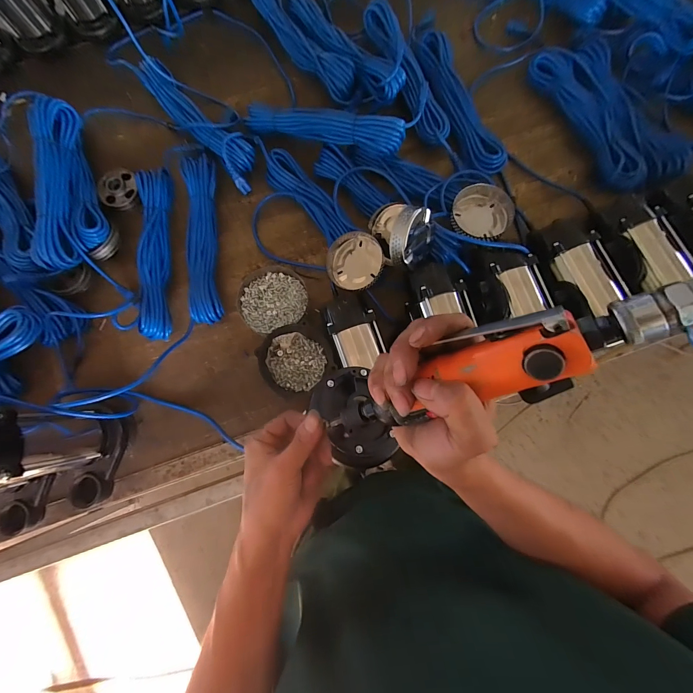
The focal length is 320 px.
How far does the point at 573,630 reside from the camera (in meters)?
0.218

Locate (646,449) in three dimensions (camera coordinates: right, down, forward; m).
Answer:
(1.348, 0.464, 1.434)

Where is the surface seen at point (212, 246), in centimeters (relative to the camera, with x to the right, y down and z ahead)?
(-27.4, -20.4, 65.2)

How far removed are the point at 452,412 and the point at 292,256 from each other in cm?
55.9

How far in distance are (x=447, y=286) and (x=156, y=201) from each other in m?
0.609

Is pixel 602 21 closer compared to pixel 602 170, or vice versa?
pixel 602 170

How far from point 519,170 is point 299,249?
498 mm

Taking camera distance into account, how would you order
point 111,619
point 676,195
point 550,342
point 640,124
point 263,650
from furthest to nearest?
point 111,619, point 640,124, point 676,195, point 263,650, point 550,342

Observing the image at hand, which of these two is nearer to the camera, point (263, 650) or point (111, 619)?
point (263, 650)

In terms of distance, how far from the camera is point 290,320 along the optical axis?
62.2 cm

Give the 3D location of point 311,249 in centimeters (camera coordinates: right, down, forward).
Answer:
(-7.3, -20.4, 67.3)

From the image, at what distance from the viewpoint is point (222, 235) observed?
0.686 m

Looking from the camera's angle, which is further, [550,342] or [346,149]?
[346,149]

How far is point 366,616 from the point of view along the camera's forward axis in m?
0.271

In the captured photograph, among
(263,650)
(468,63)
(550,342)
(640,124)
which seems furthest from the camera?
(468,63)

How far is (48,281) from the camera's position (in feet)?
2.091

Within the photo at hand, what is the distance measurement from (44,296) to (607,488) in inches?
79.82

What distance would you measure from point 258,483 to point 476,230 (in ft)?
1.843

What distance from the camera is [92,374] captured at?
0.658 meters

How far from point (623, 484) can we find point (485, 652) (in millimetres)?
1665

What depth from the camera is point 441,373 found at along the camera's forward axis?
21.0cm

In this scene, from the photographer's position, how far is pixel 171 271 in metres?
0.660

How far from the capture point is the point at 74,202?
0.654m
